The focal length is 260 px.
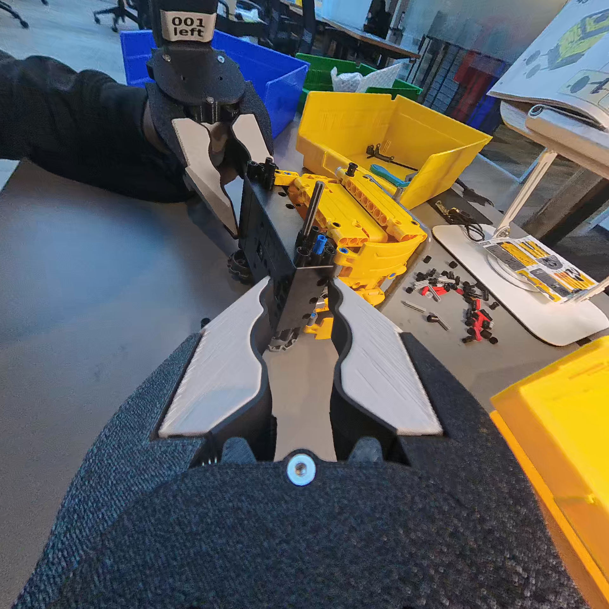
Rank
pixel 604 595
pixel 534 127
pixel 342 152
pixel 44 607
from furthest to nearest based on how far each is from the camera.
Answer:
1. pixel 342 152
2. pixel 534 127
3. pixel 604 595
4. pixel 44 607

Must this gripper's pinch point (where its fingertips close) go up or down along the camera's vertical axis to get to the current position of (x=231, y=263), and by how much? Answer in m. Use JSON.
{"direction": "up", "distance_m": 0.024}

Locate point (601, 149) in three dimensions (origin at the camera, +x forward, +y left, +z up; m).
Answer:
(0.243, -0.282, 0.147)

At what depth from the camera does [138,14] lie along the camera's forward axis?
7.707 ft

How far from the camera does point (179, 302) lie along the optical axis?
0.219 m

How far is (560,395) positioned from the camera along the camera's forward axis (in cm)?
22.8

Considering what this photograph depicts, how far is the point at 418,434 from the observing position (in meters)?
0.062

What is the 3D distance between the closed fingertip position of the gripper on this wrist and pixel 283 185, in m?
0.080

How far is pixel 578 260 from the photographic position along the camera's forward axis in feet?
6.748

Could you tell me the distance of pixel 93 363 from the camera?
174 mm

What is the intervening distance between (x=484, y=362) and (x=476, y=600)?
0.264 meters

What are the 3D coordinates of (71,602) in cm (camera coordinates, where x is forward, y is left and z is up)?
(3.7, 3.4, -4.3)

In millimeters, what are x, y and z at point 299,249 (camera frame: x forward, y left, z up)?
(132, 3, 28)

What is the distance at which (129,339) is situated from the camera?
0.190 metres

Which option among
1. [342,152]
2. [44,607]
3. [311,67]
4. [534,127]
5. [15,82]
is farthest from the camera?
[311,67]

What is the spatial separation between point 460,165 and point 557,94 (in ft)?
0.620

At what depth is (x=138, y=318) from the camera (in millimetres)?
202

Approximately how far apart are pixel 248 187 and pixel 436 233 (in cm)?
32.6

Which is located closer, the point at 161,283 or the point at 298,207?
the point at 298,207

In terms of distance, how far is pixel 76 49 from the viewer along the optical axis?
2606 mm

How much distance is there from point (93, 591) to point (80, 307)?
0.708ft

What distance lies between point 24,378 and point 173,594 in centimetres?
19.8

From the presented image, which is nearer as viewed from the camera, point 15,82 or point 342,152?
point 15,82

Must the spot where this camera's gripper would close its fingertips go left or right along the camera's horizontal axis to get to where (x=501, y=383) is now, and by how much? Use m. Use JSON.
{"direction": "right", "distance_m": 0.185}

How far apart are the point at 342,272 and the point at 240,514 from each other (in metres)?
0.126

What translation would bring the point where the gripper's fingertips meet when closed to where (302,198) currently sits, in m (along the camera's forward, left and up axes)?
(0.022, 0.001, 0.058)

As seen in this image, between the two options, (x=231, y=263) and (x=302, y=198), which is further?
(x=231, y=263)
